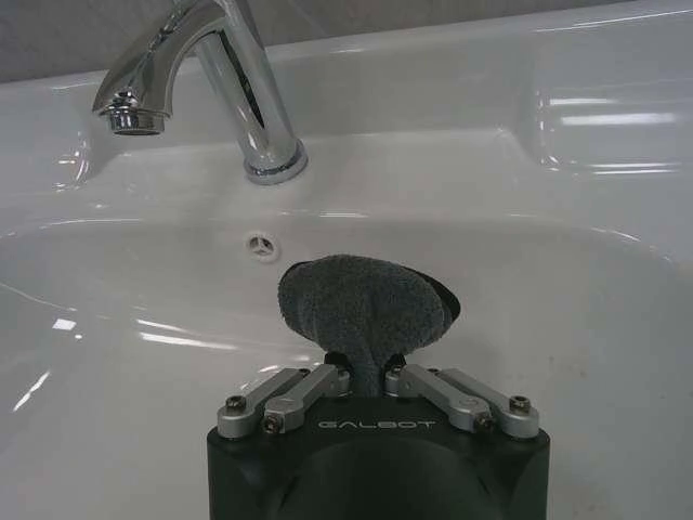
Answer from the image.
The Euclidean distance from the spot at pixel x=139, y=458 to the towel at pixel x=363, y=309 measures 272 millimeters.
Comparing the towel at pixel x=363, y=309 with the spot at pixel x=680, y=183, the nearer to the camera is the towel at pixel x=363, y=309.
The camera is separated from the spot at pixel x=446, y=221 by 272 millimeters.
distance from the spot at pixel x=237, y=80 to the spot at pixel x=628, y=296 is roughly 263 millimeters
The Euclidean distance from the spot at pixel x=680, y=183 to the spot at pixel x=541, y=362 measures 127 millimeters.
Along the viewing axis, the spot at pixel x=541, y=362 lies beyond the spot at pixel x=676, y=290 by 52 millimeters.
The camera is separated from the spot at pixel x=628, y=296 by 224 millimeters.
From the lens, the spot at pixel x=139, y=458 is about 334 millimeters away.
